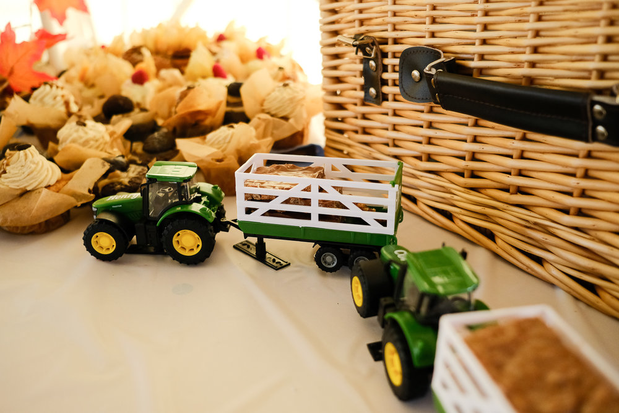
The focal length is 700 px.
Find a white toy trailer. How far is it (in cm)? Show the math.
Position in the image: (319, 207)
Opposite edges: (236, 207), (401, 208)
Size in pixels = √((401 − 236)² + (208 − 207)²) = 165 px
Physical size ≈ 14.7 cm
Distance = focal length × physical size ÷ size in pixels = 700 × 14.7 ÷ 165 = 62.4 cm
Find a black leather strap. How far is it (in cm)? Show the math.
Position in the image: (515, 105)
Opposite edges: (435, 88), (588, 120)
Size in pixels = √((588 − 435)² + (120 − 88)²) = 156 px
Physical size ≈ 12.2 cm
Distance = focal length × physical size ÷ size in pixels = 700 × 12.2 ÷ 156 = 54.7 cm
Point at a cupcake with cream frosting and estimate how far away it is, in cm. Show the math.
Position in the image: (84, 135)
Opposite edges: (58, 134), (109, 137)
Size in pixels = √((109 − 58)² + (137 − 134)²) = 51 px
Physical size ≈ 5.4 cm
Distance = focal length × physical size ÷ size in pixels = 700 × 5.4 ÷ 51 = 74.1 cm
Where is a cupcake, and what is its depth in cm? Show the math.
Position in the image: (82, 143)
Opposite edges: (52, 153), (109, 134)
Size in pixels = √((109 − 52)² + (153 − 134)²) = 60 px
Physical size ≈ 6.3 cm
Distance = focal length × physical size ÷ size in pixels = 700 × 6.3 ÷ 60 = 73.5 cm
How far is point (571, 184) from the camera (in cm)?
55.9
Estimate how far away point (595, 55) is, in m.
0.52
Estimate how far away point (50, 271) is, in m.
0.64
